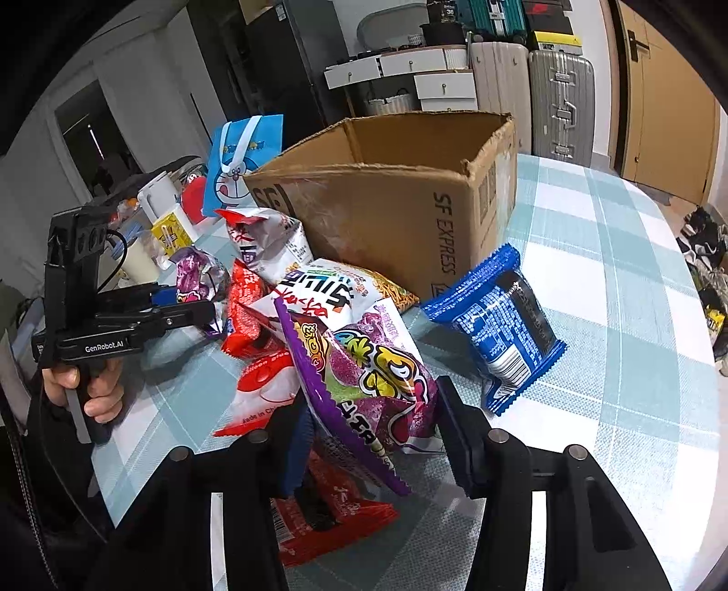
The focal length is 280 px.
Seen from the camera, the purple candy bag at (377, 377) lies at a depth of 0.105 m.
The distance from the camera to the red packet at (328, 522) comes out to 0.096 m.
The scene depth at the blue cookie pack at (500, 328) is 0.127 m.
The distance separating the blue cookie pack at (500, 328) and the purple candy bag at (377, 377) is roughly 0.066 m.
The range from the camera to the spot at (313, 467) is 0.113 m.
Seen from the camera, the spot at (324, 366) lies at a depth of 0.105 m.
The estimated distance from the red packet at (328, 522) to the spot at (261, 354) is 0.113 m.
